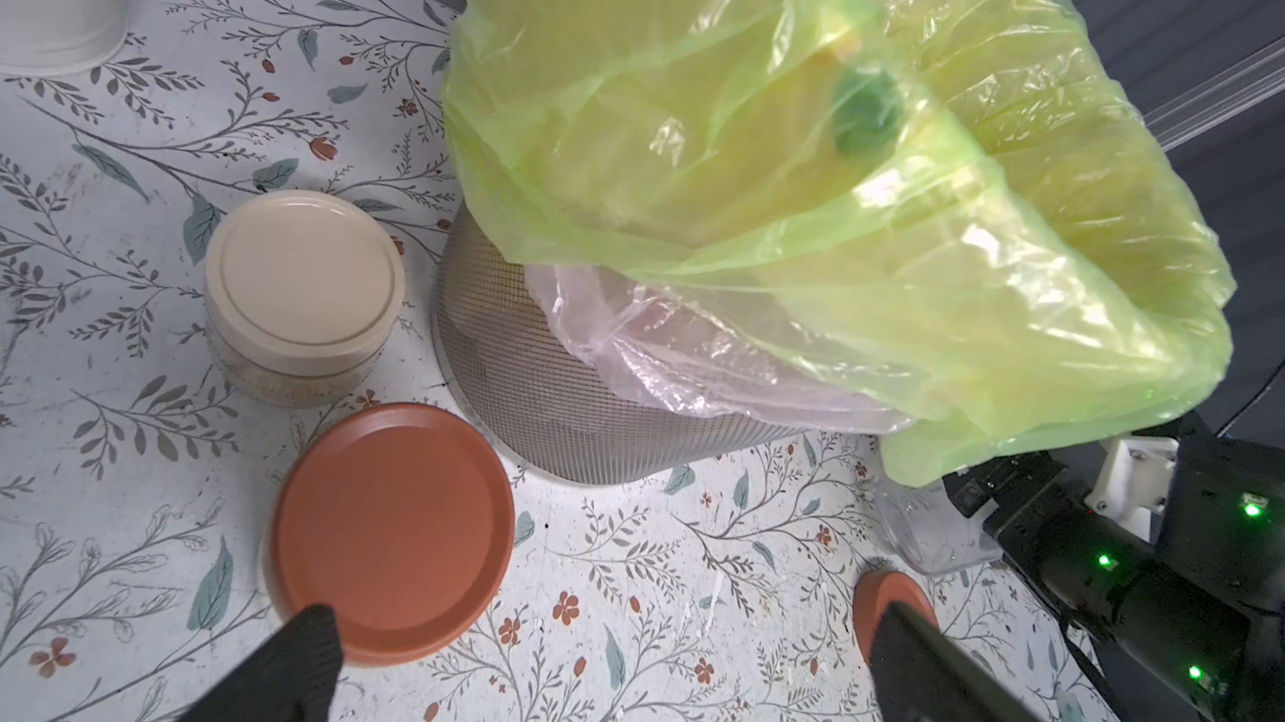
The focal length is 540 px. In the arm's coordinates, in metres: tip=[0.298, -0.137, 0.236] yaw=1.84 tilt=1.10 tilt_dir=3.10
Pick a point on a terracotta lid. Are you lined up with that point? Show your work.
Terracotta lid: at (390, 540)
Going straight down, the gripper lands at: (430, 650)
Error right in the picture ≈ -0.019 m
Error up in the picture ≈ 0.029 m
Picture right, in the arm's axes = (cos(yaw), sin(yaw)) = (cos(1.84), sin(1.84)) = (-0.266, 0.964)
Picture up, in the arm's axes = (-sin(yaw), cos(yaw)) = (-0.964, -0.266)
Move = error right × picture right + error up × picture up = -0.019 × (-0.266, 0.964) + 0.029 × (-0.964, -0.266) = (-0.023, -0.026) m
New position = tip + move = (0.298, -0.137) + (-0.023, -0.026) = (0.275, -0.163) m
Length of the move = √((-0.023)² + (-0.026)²) = 0.035 m
Lined up (within 0.02 m)? 0.035 ≥ 0.02, so no
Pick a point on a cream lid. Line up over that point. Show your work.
Cream lid: at (305, 271)
Going straight down, the gripper lands at: (430, 650)
Error right in the picture ≈ -0.069 m
Error up in the picture ≈ 0.135 m
Picture right, in the arm's axes = (cos(yaw), sin(yaw)) = (cos(1.84), sin(1.84)) = (-0.266, 0.964)
Picture up, in the arm's axes = (-sin(yaw), cos(yaw)) = (-0.964, -0.266)
Move = error right × picture right + error up × picture up = -0.069 × (-0.266, 0.964) + 0.135 × (-0.964, -0.266) = (-0.112, -0.102) m
New position = tip + move = (0.298, -0.137) + (-0.112, -0.102) = (0.186, -0.239) m
Length of the move = √((-0.112)² + (-0.102)²) = 0.151 m
Lined up to begin with (within 0.02 m)? 0.151 ≥ 0.02, so no
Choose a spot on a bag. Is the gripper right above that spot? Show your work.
Bag: at (784, 103)
Going straight down, the gripper lands at: (430, 650)
Error right in the picture ≈ 0.012 m
Error up in the picture ≈ 0.084 m
Picture right, in the arm's axes = (cos(yaw), sin(yaw)) = (cos(1.84), sin(1.84)) = (-0.266, 0.964)
Picture up, in the arm's axes = (-sin(yaw), cos(yaw)) = (-0.964, -0.266)
Move = error right × picture right + error up × picture up = 0.012 × (-0.266, 0.964) + 0.084 × (-0.964, -0.266) = (-0.084, -0.011) m
New position = tip + move = (0.298, -0.137) + (-0.084, -0.011) = (0.214, -0.148) m
Length of the move = √((-0.084)² + (-0.011)²) = 0.085 m
Lined up (within 0.02 m)? 0.085 ≥ 0.02, so no
